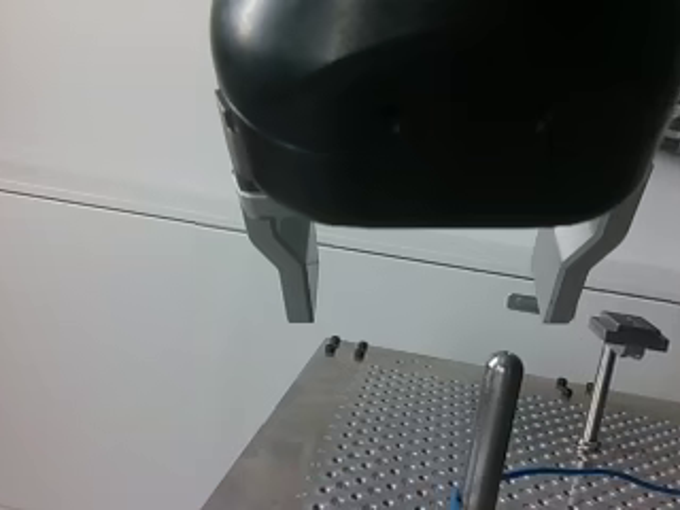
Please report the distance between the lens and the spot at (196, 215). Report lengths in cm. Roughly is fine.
Approximately 119 cm
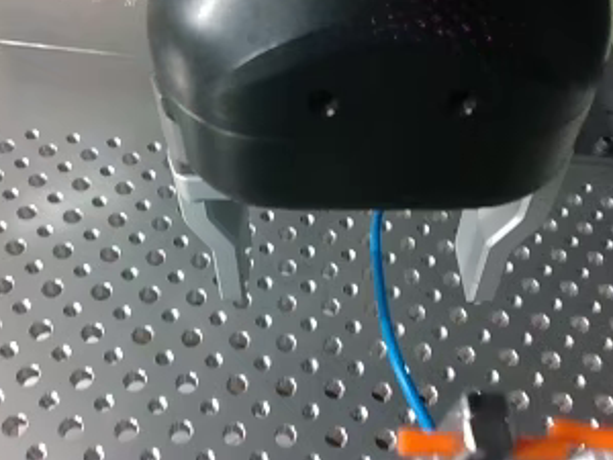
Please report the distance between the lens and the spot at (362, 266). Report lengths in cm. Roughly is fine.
Approximately 30 cm
